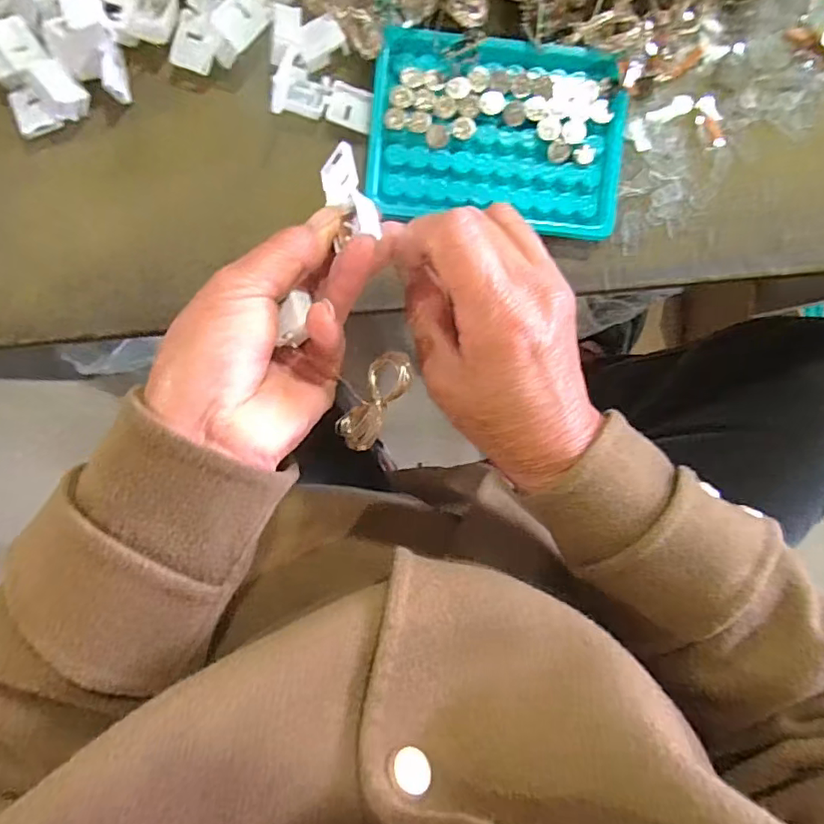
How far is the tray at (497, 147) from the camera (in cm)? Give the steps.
Opposite edges: (371, 119), (623, 148)
Real size ≈ 13.2 cm
Size in pixels = √((623 − 371)² + (148 − 119)²) = 254 px
Focal length ≈ 560 px
Distance = focal length × real size ÷ size in pixels = 560 × 13.2 ÷ 254 = 29.1 cm
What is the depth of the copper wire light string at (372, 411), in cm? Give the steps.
Opposite edges: (404, 353), (348, 448)
Real size ≈ 5.2 cm
Size in pixels = √((404 − 348)² + (448 − 353)²) = 110 px
Distance = focal length × real size ÷ size in pixels = 560 × 5.2 ÷ 110 = 26.5 cm
